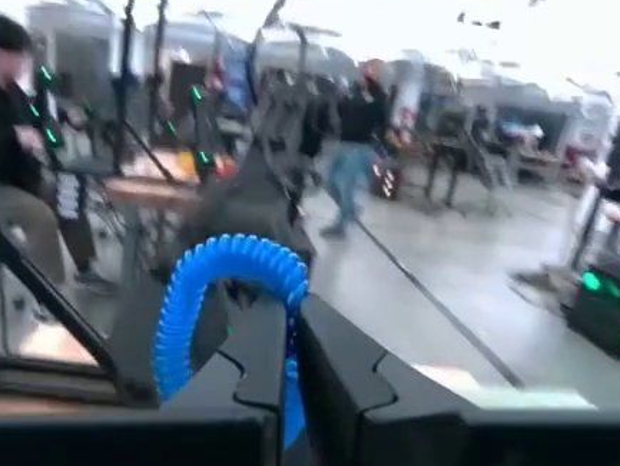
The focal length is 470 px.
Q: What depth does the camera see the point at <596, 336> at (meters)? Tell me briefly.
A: The depth of the point at <596, 336> is 3.236 m.
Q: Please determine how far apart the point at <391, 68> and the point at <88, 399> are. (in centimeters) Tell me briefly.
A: From the point at <391, 68> to the point at <88, 399> it is 474.4 cm.
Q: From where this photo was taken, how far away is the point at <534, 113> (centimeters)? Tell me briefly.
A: The point at <534, 113> appears at a camera distance of 499.8 cm.
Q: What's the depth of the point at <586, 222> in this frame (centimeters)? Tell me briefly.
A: The distance from the camera to the point at <586, 222> is 395.4 cm.
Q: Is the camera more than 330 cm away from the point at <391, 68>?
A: yes
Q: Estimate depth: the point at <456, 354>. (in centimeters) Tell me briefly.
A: The depth of the point at <456, 354> is 274.6 cm.
